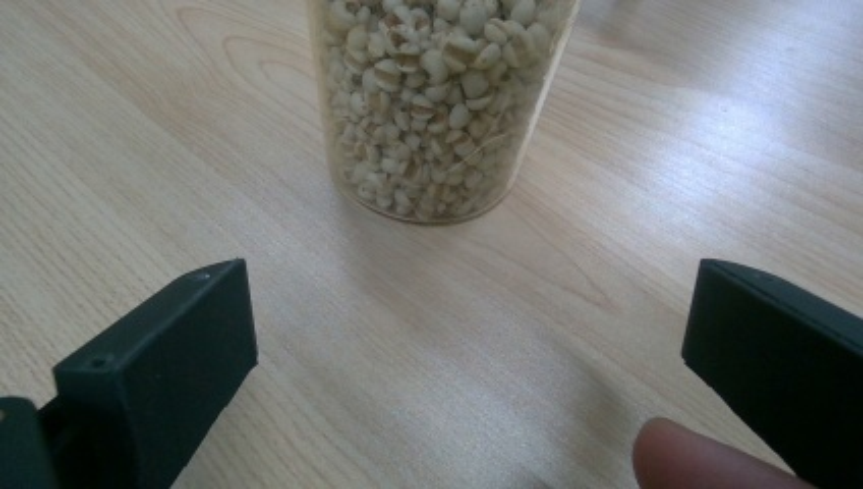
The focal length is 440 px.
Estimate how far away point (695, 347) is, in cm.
9.4
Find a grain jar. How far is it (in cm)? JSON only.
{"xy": [442, 104], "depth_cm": 10.8}
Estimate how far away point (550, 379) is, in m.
0.121
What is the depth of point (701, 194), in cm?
16.6
